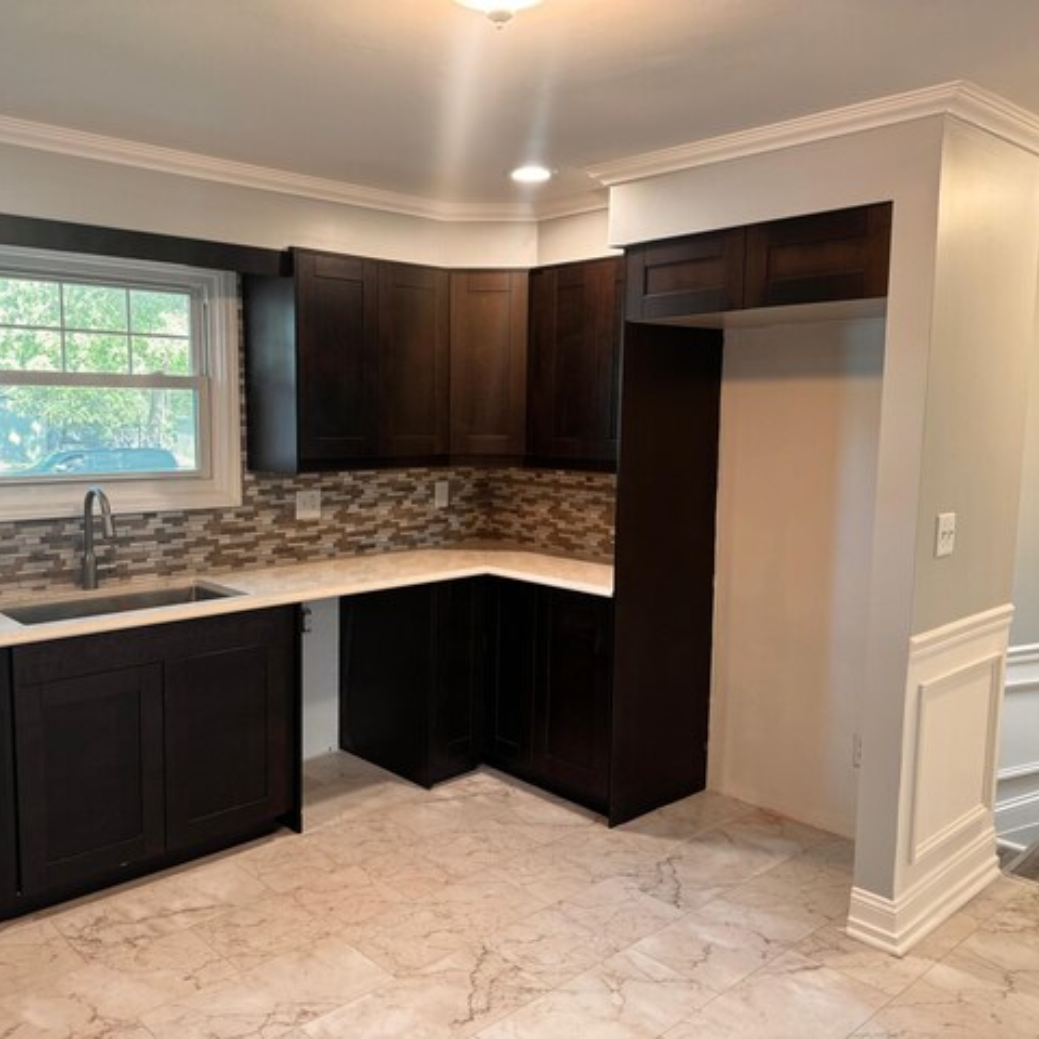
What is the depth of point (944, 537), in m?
2.670
